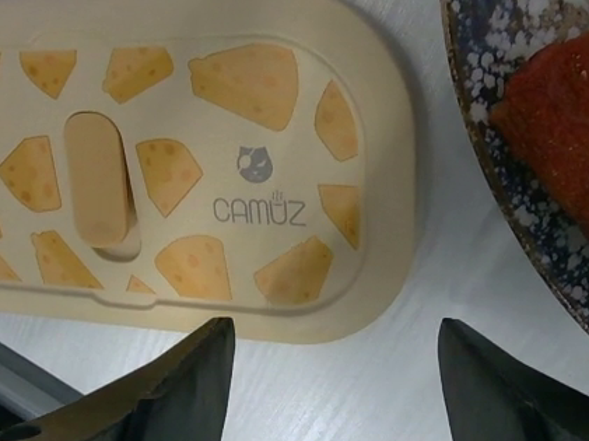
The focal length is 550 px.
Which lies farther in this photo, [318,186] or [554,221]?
[318,186]

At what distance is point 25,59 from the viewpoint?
0.165m

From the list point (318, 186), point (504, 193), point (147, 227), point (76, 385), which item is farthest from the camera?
point (76, 385)

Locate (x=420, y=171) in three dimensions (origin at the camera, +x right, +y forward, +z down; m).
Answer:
(0.034, 0.146, -0.013)

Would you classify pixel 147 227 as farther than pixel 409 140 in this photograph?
Yes

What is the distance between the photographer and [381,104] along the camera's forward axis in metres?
0.138

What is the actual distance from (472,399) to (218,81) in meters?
0.101

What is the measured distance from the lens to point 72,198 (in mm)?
177

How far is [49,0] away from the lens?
0.522 feet

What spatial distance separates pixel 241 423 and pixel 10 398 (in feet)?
0.344

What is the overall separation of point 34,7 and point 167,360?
0.109 meters

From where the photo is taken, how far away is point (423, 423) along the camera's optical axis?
174 mm

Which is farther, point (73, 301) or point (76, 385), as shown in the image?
point (76, 385)

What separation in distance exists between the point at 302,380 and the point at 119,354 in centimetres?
7.2

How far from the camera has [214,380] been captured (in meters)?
0.127

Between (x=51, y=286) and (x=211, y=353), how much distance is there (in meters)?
0.094

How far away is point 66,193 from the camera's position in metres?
0.177

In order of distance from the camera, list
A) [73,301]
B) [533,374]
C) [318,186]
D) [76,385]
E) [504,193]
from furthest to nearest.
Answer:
[76,385]
[73,301]
[318,186]
[504,193]
[533,374]

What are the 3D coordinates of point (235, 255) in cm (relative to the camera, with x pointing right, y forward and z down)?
(-1.7, 16.6, 1.1)

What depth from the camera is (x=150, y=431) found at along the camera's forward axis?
0.085m

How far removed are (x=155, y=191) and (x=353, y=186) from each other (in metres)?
0.060

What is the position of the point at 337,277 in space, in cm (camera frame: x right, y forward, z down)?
(1.3, 15.8, 1.7)

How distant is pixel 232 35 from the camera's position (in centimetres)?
14.3
